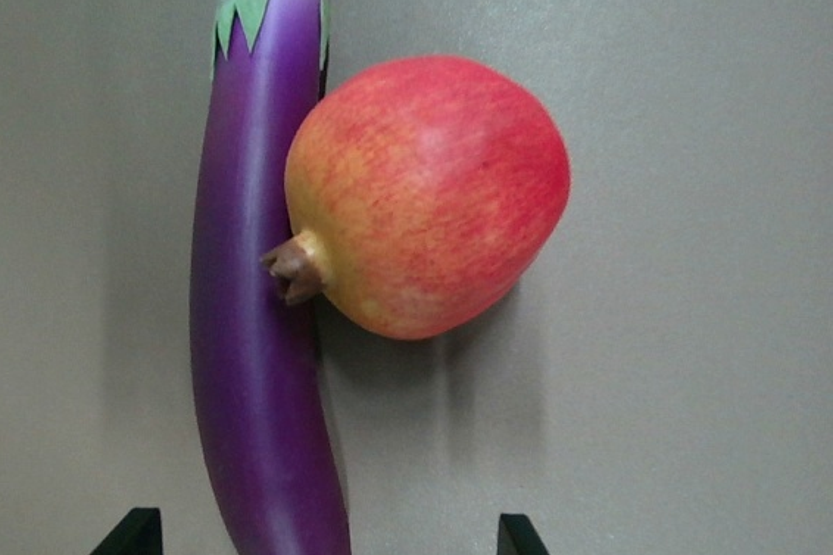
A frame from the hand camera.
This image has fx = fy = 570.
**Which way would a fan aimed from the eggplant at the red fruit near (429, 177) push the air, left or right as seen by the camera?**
right

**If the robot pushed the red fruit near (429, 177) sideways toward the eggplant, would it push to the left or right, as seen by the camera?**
left

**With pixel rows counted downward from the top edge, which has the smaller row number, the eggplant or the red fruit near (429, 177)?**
the red fruit

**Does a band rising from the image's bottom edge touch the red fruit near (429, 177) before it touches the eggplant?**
no

